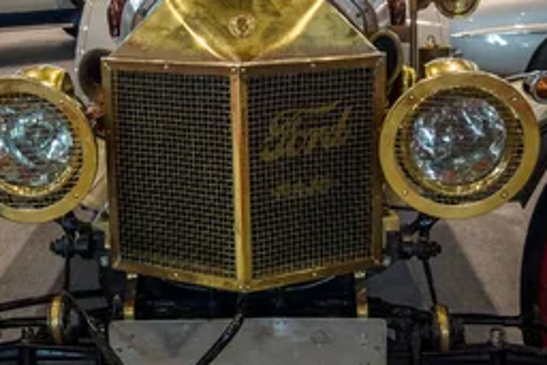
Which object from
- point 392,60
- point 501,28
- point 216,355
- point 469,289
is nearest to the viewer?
point 216,355

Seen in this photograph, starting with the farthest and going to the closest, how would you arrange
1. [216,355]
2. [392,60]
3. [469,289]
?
[469,289] → [392,60] → [216,355]

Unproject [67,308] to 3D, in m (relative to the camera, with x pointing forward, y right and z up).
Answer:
(2.02, -0.43, -0.27)

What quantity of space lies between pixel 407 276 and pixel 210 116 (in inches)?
70.6

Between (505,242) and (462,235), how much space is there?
176mm

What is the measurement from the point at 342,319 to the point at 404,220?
2286 mm

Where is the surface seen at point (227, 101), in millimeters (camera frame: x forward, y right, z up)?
(1835, -87, 153)

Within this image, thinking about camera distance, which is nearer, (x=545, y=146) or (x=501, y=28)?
(x=545, y=146)

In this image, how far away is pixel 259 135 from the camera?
73.2 inches

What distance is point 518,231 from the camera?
4047 mm

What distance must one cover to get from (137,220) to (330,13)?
1.93ft

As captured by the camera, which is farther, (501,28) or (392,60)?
(501,28)

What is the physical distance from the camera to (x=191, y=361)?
1.95 meters

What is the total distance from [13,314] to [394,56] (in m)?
1.56

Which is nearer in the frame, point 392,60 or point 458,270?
point 392,60

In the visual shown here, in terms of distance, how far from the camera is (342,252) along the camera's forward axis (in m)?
2.04

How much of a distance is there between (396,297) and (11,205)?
1.66 m

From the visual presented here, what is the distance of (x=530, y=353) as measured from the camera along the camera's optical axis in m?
1.96

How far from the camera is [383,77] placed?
198cm

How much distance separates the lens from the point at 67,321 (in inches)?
79.6

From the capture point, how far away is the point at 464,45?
5.93 meters

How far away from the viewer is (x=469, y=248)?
12.6ft

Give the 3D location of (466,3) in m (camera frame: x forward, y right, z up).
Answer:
(2.60, 0.51, 0.47)
